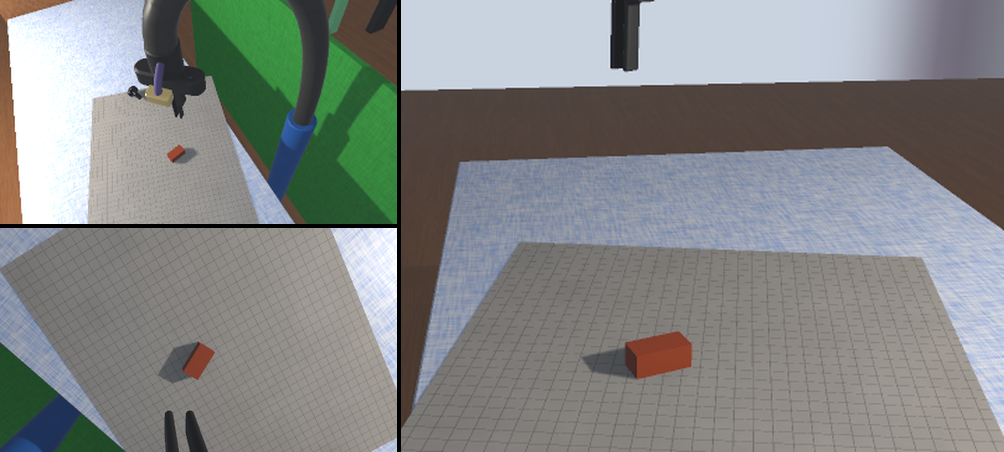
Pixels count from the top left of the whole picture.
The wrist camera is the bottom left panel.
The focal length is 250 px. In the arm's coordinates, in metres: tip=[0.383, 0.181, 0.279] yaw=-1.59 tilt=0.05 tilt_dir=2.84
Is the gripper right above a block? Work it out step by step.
Block: pixel (198, 360)
Where the gripper would land: (167, 348)
Error right in the image ≈ 0.044 m
Error up in the image ≈ -0.014 m
Image right, in the arm's axes = (cos(yaw), sin(yaw)) = (cos(-1.59), sin(-1.59)) = (-0.019, -1.000)
Image up, in the arm's axes = (-sin(yaw), cos(yaw)) = (1.000, -0.019)
Move = error right · image right + error up · image up = 0.044 · (-0.019, -1.000) + (-0.014) · (1.000, -0.019) = (-0.015, -0.044) m
New position = tip + move = (0.383, 0.181) + (-0.015, -0.044) = (0.368, 0.137) m
Length of the move = √((-0.015)² + (-0.044)²) = 0.046 m
Lined up (within 0.02 m)? 0.046 ≥ 0.02, so no
